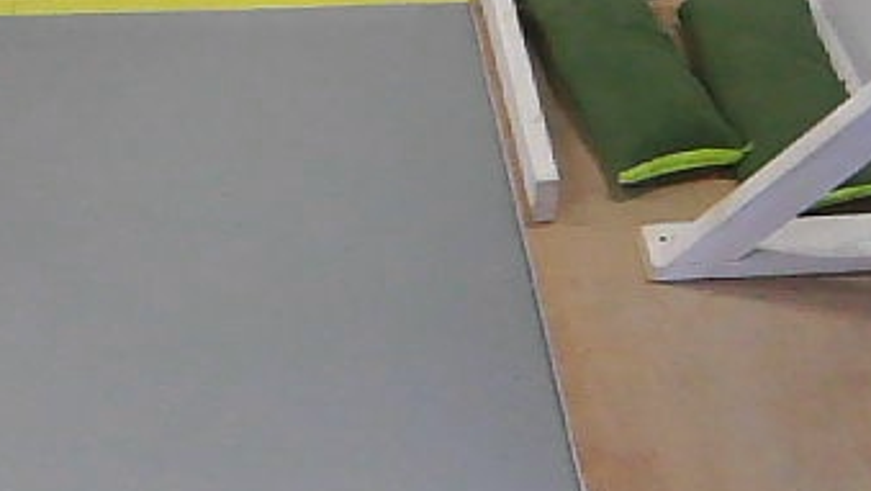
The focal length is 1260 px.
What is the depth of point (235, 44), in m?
2.078
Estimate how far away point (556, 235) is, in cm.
176.6
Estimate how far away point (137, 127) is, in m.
1.964
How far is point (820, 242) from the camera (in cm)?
172.2
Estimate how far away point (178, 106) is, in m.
1.969
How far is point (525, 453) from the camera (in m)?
1.552
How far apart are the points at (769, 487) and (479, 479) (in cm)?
34.3
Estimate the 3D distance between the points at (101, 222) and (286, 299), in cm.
29.4
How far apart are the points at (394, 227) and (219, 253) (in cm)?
25.2
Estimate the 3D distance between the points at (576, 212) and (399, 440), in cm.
46.1
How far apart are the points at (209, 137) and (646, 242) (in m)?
0.680
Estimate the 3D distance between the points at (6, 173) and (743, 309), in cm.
107.4
